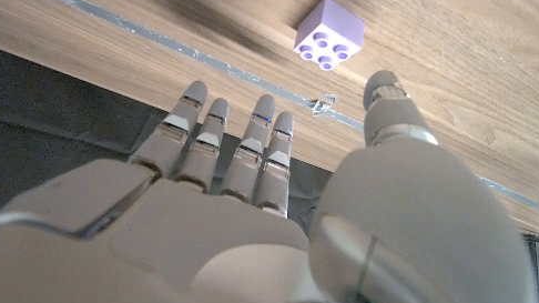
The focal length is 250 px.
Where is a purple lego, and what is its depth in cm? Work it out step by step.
Position in the image: (329, 32)
Edge pixels: (304, 20), (354, 54)
Apparent size = √((354 − 304)² + (54 − 20)²) = 60 px
True size ≈ 3.8 cm
Distance = focal length × true size / apparent size = 250 × 3.8 / 60 = 15.8 cm
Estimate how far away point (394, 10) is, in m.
0.144
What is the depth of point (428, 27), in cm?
14.8
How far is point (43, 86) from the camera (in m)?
0.427
